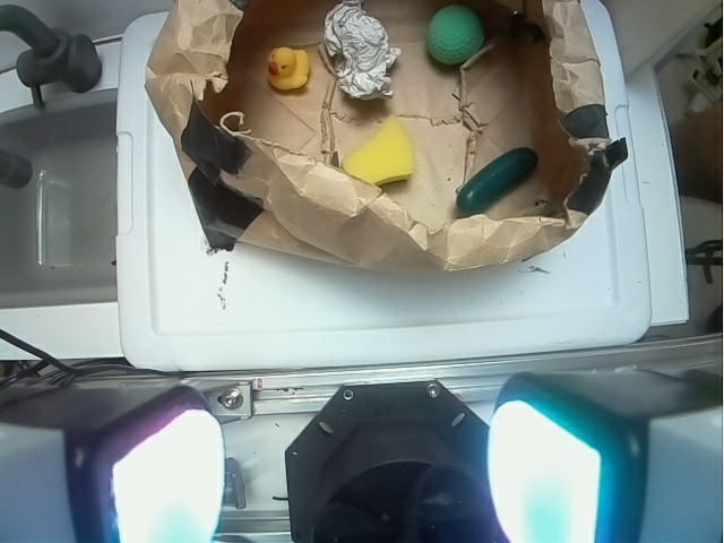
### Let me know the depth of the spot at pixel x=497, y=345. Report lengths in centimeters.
Somewhere near 26.6 cm.

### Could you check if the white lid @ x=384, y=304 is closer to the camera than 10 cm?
No.

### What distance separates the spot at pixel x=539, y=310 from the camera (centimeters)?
The camera is 26.9 cm from the spot at pixel x=539, y=310.

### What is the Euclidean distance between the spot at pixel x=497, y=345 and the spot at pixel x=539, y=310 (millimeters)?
I'd say 41 mm.

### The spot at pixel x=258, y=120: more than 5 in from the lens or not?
Yes.

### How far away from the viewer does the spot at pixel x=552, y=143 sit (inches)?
Roughly 10.5 in from the viewpoint.

